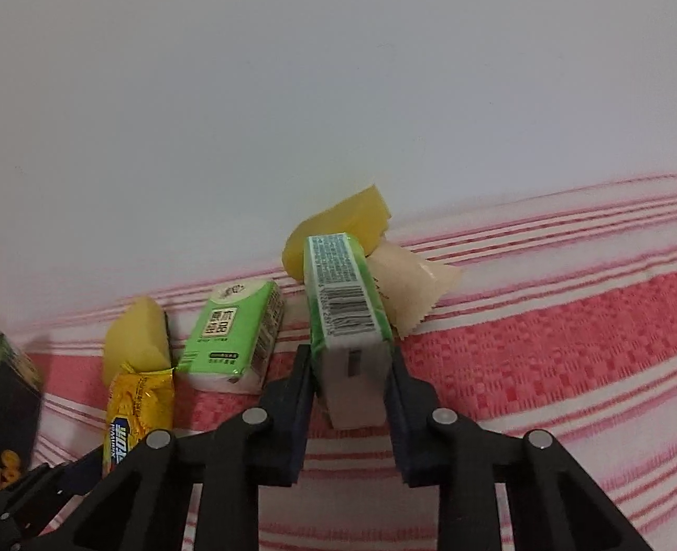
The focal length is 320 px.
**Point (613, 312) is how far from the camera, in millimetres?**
122 mm

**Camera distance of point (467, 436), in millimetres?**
70 mm

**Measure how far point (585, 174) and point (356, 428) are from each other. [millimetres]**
234 mm

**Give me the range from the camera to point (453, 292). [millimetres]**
171 mm

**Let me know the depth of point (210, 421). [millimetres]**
155 mm

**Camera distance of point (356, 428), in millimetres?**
132 mm

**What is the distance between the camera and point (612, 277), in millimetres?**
135 mm

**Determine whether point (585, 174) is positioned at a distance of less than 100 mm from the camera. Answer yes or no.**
No

